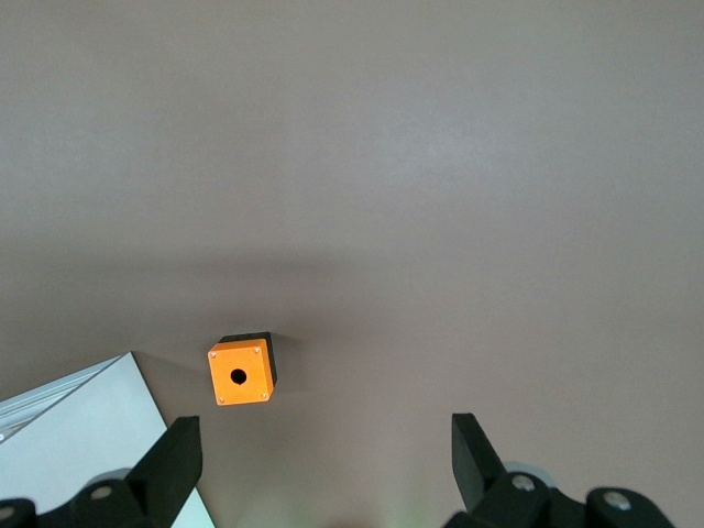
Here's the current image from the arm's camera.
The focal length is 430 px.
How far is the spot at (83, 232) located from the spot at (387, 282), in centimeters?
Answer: About 44cm
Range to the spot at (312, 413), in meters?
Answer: About 0.64m
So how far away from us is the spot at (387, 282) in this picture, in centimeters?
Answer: About 60cm
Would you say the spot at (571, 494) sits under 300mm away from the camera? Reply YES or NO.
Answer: NO
